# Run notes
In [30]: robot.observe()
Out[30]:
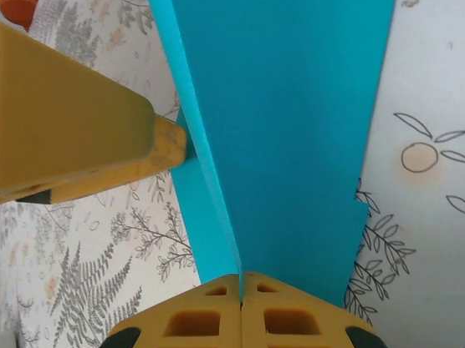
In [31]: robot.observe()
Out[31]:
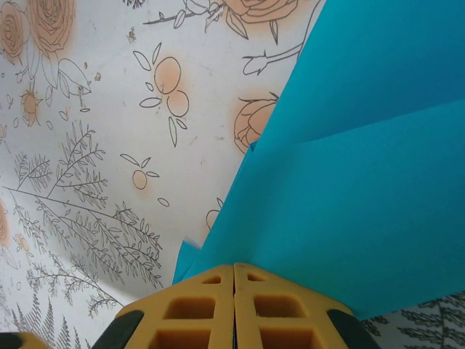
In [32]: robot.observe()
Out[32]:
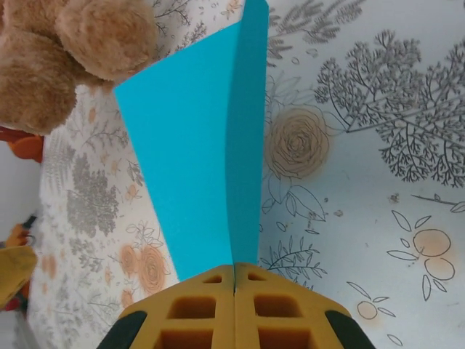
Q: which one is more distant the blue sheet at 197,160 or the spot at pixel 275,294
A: The blue sheet at 197,160.
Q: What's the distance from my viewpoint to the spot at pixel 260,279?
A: About 8.1 centimetres.
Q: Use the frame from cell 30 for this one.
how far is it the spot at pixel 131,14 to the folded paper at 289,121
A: About 18.4 centimetres.
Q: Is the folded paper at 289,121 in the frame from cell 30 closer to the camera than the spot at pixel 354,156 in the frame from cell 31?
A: No.
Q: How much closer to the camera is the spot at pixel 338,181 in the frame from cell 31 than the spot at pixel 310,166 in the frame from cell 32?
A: 8.6 centimetres.
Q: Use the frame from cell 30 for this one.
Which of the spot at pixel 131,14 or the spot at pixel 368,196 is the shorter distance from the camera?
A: The spot at pixel 368,196.
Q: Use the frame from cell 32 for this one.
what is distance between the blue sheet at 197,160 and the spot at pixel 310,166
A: About 7.4 centimetres.
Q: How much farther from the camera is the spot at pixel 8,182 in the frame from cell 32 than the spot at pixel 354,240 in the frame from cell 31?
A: 45.8 centimetres.
